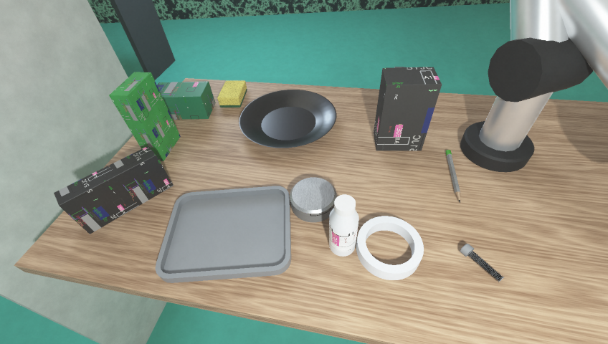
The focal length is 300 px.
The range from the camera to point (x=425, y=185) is 57.9 cm.
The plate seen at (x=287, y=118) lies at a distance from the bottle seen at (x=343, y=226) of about 39.7 cm.
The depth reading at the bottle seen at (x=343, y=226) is 42.7 cm.
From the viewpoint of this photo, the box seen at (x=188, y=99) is 73.2 cm away.
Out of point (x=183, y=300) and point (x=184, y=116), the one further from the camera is point (x=184, y=116).
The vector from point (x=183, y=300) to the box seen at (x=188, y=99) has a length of 47.7 cm.
